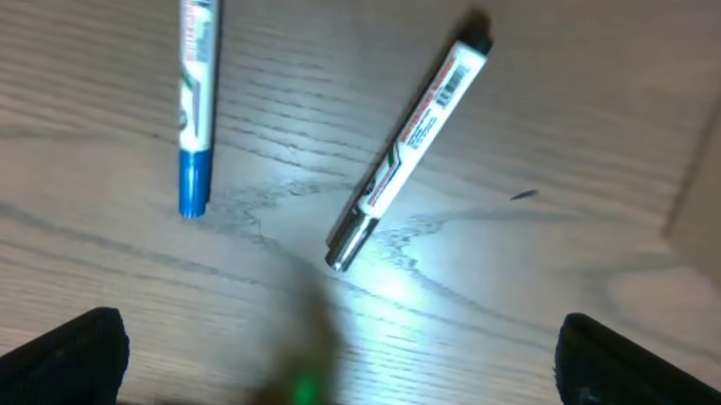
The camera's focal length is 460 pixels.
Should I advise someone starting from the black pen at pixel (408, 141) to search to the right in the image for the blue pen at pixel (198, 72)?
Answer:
no
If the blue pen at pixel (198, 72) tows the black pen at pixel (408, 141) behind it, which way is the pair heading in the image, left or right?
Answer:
left
